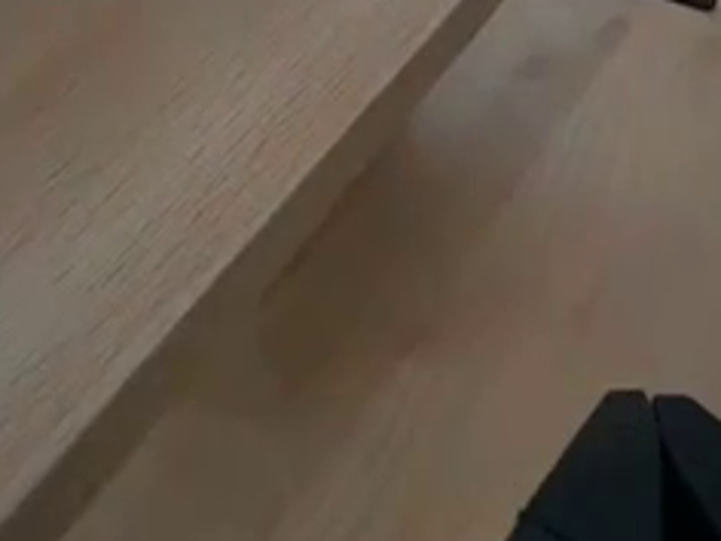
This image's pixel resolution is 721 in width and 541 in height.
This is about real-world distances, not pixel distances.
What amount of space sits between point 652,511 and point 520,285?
9.80 inches

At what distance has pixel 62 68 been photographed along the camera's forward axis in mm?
155

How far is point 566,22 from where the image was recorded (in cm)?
41.2

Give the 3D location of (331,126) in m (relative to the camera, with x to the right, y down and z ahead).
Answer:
(-0.003, -0.020, 0.144)

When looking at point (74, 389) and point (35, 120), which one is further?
point (35, 120)

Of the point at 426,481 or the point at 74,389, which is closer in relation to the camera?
the point at 74,389

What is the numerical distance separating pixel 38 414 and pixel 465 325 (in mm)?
207

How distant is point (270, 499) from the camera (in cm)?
27.8

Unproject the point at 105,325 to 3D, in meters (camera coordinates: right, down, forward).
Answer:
(-0.029, 0.006, 0.123)

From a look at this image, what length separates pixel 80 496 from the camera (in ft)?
0.381

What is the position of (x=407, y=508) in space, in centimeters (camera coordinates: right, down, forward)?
(1.4, 6.5, 27.1)

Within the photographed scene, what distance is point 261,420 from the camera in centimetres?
29.4

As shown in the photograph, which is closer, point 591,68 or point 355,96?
point 355,96

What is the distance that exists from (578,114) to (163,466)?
0.197 m

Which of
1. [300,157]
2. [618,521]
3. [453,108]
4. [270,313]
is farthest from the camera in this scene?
[453,108]

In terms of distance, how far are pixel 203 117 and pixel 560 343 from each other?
0.183 m

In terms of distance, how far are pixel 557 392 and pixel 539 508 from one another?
0.221m

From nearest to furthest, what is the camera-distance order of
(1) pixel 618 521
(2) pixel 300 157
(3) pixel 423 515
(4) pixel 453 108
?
1. (1) pixel 618 521
2. (2) pixel 300 157
3. (3) pixel 423 515
4. (4) pixel 453 108

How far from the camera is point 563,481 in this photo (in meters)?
0.081

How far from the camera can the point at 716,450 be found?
8.5cm

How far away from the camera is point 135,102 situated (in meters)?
0.149

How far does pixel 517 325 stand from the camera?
310 mm

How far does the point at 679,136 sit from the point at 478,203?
8.6cm
